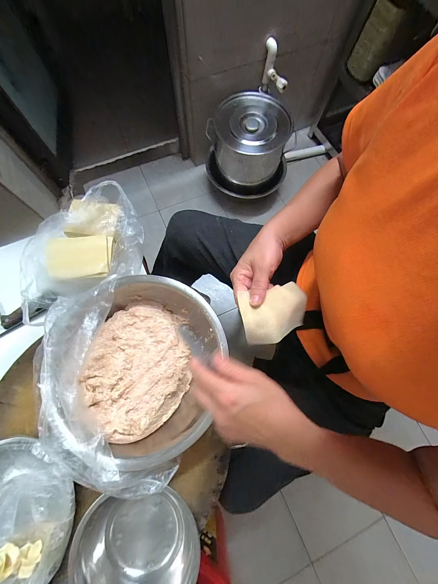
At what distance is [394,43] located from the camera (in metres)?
0.858

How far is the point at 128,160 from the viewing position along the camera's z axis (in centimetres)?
128.2

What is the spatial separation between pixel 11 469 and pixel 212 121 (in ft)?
3.970

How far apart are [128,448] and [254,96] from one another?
1.253 m

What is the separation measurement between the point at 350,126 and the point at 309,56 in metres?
1.163

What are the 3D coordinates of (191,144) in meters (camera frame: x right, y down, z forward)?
(-0.166, -0.879, 1.364)

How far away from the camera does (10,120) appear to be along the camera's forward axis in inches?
36.58

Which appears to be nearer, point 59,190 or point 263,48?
point 263,48

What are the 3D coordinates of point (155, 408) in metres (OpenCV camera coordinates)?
(-0.095, 0.172, 0.338)

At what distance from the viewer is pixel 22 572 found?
1.029 feet

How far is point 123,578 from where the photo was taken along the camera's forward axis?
0.314m

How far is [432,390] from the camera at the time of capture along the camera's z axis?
7.19 inches

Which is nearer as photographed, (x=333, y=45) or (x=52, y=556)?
(x=52, y=556)

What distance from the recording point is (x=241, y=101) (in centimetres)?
94.9

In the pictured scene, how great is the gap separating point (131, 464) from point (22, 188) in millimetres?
1269

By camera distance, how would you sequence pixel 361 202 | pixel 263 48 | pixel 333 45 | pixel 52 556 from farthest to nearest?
1. pixel 333 45
2. pixel 263 48
3. pixel 52 556
4. pixel 361 202

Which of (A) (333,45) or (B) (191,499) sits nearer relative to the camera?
(B) (191,499)

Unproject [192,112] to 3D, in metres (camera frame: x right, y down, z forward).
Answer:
(-0.131, -0.872, 1.108)

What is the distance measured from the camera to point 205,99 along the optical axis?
40.13 inches

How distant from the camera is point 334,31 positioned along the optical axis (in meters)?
1.006

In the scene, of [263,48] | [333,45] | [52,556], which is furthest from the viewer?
[333,45]

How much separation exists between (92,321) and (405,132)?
39.5cm

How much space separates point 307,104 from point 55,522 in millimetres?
1793
